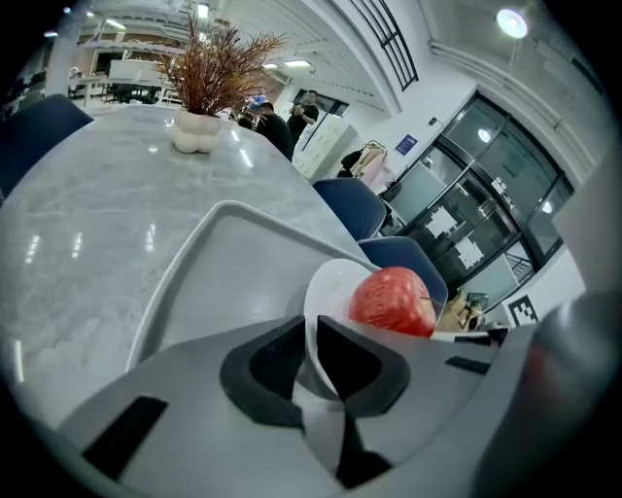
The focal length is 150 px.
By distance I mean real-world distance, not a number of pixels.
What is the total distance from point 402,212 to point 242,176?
3.497 meters

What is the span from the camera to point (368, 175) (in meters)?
2.700

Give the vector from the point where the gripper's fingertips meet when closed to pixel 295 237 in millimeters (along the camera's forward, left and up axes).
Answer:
(99, 29, 66)

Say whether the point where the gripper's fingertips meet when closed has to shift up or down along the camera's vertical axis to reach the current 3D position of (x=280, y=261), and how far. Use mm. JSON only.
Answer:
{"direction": "up", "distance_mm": 36}

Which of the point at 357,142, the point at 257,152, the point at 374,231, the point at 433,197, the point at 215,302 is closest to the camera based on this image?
the point at 215,302

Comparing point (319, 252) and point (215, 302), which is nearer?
point (215, 302)

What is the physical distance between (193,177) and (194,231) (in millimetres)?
152

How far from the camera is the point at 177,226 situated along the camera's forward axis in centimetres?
13.3

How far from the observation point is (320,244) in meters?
0.224

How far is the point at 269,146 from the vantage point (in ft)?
1.770

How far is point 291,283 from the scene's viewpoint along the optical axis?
0.534 feet

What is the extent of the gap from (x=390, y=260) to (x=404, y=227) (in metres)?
3.028

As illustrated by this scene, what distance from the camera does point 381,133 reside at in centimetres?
267.0

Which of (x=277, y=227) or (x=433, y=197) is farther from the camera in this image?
(x=433, y=197)

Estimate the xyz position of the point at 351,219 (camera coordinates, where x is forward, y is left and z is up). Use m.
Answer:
(0.662, -0.190, 0.126)

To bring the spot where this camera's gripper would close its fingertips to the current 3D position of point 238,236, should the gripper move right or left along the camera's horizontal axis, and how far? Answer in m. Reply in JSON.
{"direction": "left", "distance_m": 0.090}

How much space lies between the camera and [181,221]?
139mm

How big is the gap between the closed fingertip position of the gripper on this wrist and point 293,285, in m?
0.060

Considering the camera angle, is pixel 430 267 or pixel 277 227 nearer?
pixel 277 227

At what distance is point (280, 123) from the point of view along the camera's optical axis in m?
1.286

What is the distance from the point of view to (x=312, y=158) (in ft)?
11.475

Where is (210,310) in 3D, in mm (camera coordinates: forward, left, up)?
(99, 80, -52)

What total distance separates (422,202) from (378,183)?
1.036 m

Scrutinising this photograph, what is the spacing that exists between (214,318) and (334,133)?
4053 mm

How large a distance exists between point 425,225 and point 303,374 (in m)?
3.526

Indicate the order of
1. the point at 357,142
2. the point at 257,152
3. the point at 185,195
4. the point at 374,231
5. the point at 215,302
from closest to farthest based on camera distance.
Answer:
the point at 215,302 → the point at 185,195 → the point at 257,152 → the point at 374,231 → the point at 357,142

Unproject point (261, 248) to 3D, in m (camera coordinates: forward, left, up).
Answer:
(0.169, 0.057, -0.002)
